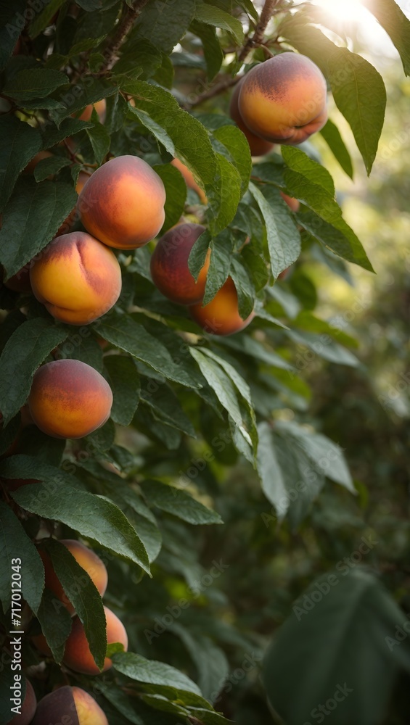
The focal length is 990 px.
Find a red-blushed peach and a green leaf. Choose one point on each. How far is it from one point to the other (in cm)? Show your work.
Red-blushed peach: pixel (123, 203), depth ≈ 74.9 cm
Green leaf: pixel (85, 518), depth ≈ 72.2 cm
Gap in the image plane ≈ 23.4 cm
Depth gap = 74.9 − 72.2 = 2.7 cm
Distance = √(gap in the image plane² + depth gap²) = √(23.4² + 2.7²) = 23.6 cm
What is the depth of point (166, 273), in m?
0.85
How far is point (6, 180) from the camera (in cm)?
74.9
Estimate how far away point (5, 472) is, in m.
0.77
